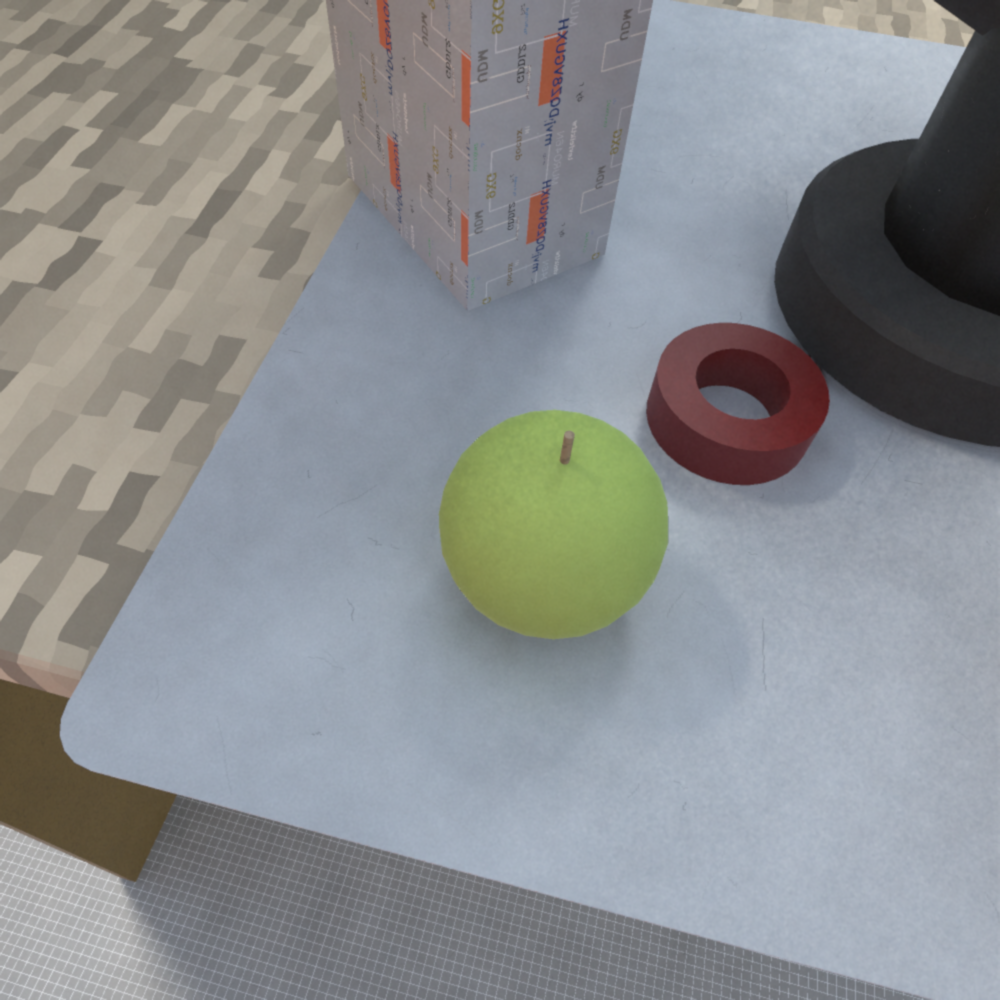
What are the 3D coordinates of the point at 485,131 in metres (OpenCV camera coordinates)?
(-0.005, -0.116, 0.246)

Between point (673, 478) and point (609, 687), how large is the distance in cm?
7.9

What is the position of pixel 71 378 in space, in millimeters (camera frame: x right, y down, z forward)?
(-153, -43, 278)

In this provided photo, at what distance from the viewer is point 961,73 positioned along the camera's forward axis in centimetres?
24.7

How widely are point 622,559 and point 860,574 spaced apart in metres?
0.101

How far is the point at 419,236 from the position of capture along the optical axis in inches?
12.25

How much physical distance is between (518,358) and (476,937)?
78.2 centimetres

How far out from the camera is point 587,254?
31.9cm

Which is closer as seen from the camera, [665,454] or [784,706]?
[784,706]

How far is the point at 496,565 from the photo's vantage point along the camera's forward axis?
0.628 ft

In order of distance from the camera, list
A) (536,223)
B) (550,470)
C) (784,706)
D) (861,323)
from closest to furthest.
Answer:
(550,470) → (784,706) → (861,323) → (536,223)

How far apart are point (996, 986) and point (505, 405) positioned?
0.689 ft

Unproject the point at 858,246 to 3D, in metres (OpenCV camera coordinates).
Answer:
(0.129, -0.091, 0.282)

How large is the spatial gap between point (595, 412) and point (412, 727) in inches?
5.03

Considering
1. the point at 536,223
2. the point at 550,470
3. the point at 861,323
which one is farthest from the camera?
the point at 536,223

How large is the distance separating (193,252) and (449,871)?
2.576 ft

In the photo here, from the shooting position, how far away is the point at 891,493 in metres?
0.264

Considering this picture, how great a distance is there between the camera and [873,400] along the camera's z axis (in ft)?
0.917

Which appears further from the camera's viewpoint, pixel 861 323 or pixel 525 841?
pixel 861 323

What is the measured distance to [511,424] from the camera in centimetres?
20.5

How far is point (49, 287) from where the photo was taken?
304 millimetres

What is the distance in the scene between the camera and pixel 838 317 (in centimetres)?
27.4

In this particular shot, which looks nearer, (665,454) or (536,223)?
(665,454)
